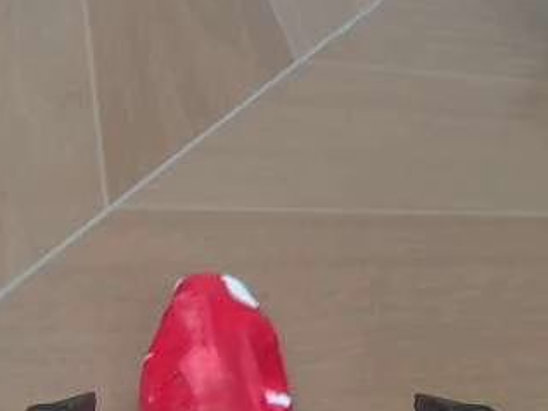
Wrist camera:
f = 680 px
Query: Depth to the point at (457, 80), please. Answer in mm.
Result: About 519mm from the camera.
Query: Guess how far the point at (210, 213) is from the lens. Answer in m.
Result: The camera is 0.353m from the point at (210, 213).
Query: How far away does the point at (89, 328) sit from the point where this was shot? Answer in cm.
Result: Maybe 28.5cm.
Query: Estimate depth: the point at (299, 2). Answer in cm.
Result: The camera is 53.8cm from the point at (299, 2).
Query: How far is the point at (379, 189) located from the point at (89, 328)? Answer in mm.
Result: Somewhere around 196mm.
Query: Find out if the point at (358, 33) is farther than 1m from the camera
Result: Nope.
